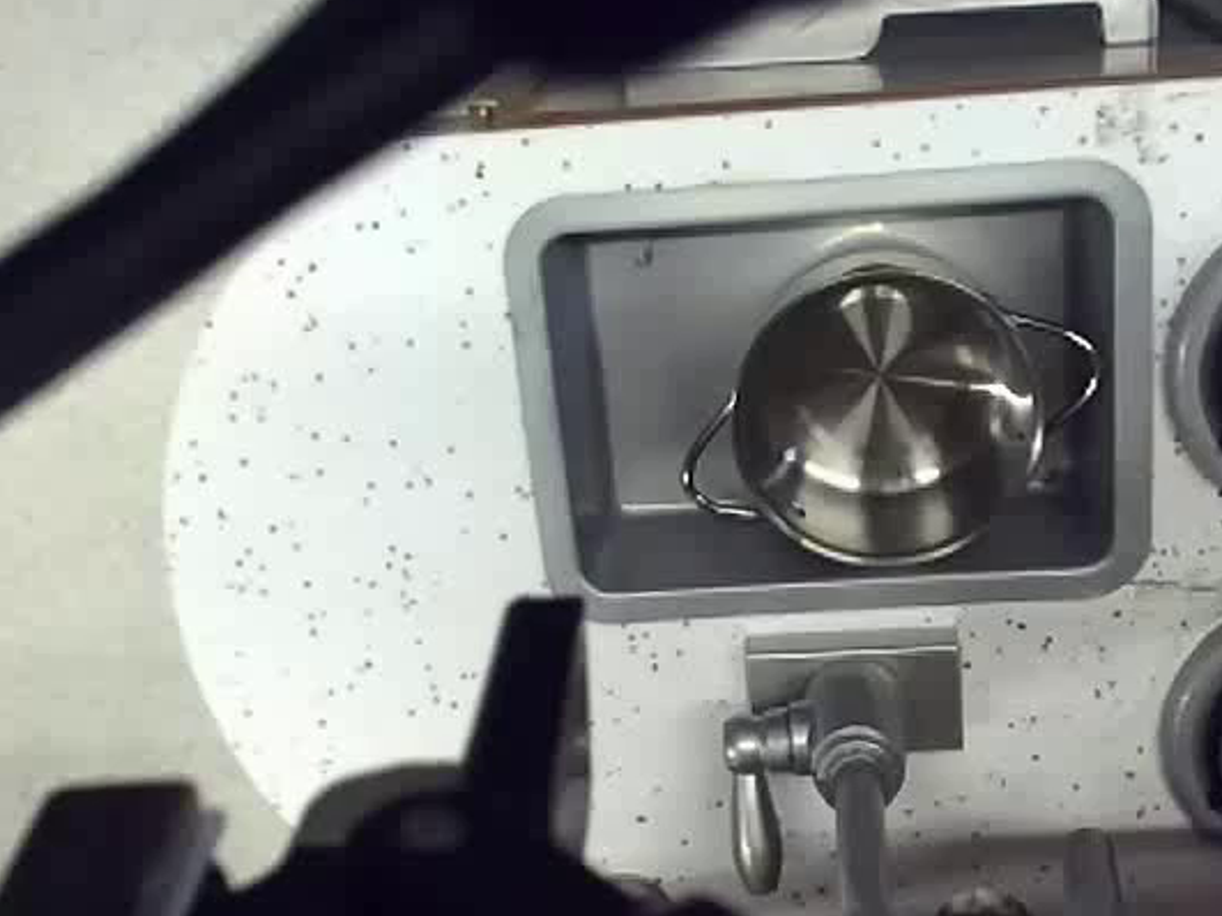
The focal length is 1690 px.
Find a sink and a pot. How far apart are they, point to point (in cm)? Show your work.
Sink: at (654, 321), depth: about 72.9 cm
Pot: at (887, 417), depth: about 70.6 cm
Offset in the image plane: about 10.8 cm
Depth offset = 72.9 - 70.6 = 2.3 cm
Total distance = sqrt(offset in the image plane^2 + depth offset^2) = sqrt(10.8^2 + 2.3^2) = 11.0 cm
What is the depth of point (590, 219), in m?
0.675
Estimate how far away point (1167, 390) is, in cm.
67.9
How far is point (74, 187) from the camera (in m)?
1.369
